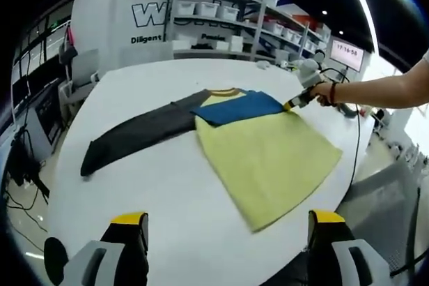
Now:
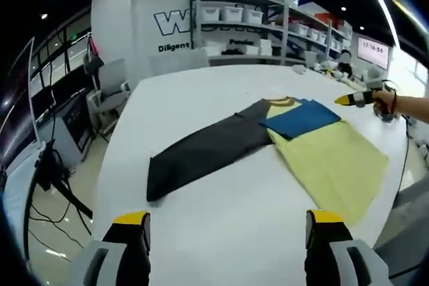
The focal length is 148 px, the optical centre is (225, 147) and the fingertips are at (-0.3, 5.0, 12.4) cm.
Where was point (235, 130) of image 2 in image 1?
[163, 116]
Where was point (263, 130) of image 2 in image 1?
[191, 117]
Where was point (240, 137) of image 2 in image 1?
[164, 123]
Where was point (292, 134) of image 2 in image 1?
[220, 122]
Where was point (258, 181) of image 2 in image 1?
[170, 161]
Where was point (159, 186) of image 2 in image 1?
[91, 164]
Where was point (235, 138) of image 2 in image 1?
[159, 123]
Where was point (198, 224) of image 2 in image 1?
[113, 196]
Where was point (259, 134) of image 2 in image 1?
[184, 120]
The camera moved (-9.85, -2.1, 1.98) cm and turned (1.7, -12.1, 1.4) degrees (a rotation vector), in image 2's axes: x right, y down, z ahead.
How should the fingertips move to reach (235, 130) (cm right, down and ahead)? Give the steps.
Same point in image 1: (163, 116)
Lens distortion: too large to triangulate
Depth by eye ≈ 33.9 cm
Right of the camera ≈ 2.2 cm
Down from the camera ≈ -4.1 cm
Offset = (right, down, depth) − fingertips = (2.2, -4.1, 33.9) − (-0.3, 5.0, 12.4) = (2.5, -9.1, 21.5) cm
Between the fingers? no
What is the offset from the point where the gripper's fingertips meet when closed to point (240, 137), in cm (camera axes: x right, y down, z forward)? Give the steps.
Same point in image 1: (164, 123)
Lens distortion: too large to triangulate
Depth by eye ≈ 31.7 cm
Right of the camera = (x − centre x) × depth ÷ focal length = (240 − 225) × 31.7 ÷ 148 = 3.2 cm
Down from the camera = (y − centre y) × depth ÷ focal length = (137 − 147) × 31.7 ÷ 148 = -2.1 cm
Offset = (right, down, depth) − fingertips = (3.2, -2.1, 31.7) − (-0.3, 5.0, 12.4) = (3.5, -7.1, 19.3) cm
Between the fingers? no
